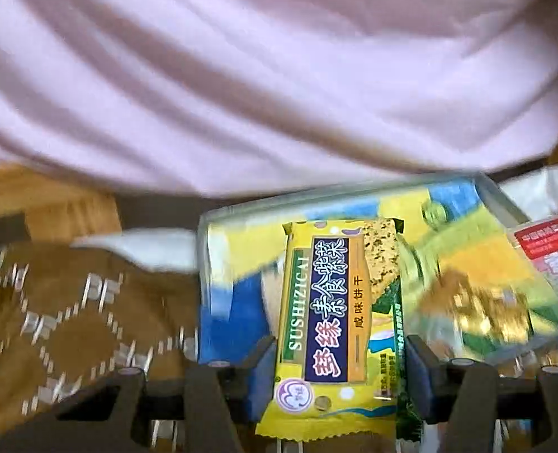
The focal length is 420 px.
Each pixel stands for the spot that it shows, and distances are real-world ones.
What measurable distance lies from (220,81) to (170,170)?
0.101m

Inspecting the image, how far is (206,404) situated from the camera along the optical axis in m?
0.082

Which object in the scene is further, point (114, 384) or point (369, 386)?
point (369, 386)

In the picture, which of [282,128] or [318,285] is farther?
[282,128]

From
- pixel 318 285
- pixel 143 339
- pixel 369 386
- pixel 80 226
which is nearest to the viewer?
pixel 369 386

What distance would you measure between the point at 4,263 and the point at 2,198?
0.287 ft

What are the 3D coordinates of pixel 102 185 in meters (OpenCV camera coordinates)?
(-0.190, -0.045, 0.413)

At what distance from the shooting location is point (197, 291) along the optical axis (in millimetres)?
418

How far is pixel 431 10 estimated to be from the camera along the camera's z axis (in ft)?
1.359

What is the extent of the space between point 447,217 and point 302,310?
1.173 ft

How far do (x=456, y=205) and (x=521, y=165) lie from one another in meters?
0.134

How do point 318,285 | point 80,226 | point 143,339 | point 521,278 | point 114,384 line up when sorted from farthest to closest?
point 80,226 → point 521,278 → point 143,339 → point 318,285 → point 114,384

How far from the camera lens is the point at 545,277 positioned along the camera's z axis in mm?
149

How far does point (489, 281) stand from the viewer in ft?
1.241

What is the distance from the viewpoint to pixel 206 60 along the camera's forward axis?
36.1 centimetres

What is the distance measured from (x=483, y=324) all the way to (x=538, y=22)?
0.440 metres

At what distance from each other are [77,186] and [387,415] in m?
0.399

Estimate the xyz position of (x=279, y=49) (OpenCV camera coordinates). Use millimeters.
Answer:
(-4, -180, 397)

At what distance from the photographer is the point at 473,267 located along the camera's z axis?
1.305ft

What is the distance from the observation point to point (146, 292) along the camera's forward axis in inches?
14.96

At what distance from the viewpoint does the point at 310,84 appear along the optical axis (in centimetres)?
40.3

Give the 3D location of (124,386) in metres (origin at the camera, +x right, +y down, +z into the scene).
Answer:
(-0.038, 0.038, 0.090)

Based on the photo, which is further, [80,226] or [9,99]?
[80,226]
